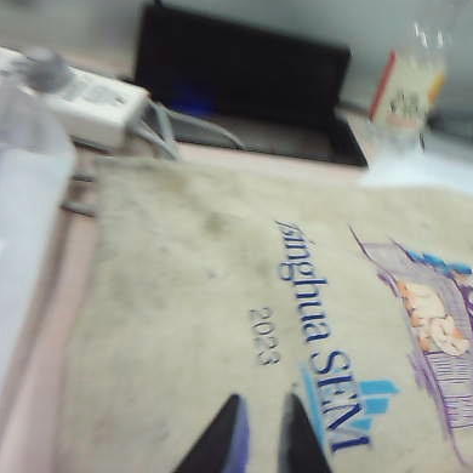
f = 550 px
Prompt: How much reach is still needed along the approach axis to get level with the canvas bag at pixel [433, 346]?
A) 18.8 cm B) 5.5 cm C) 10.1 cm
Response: A)

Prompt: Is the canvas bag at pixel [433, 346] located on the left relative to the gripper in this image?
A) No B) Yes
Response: A)

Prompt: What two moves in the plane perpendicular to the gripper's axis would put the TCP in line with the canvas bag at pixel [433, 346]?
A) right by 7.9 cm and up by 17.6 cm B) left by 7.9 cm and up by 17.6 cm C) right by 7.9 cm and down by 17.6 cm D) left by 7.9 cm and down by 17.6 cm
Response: C)

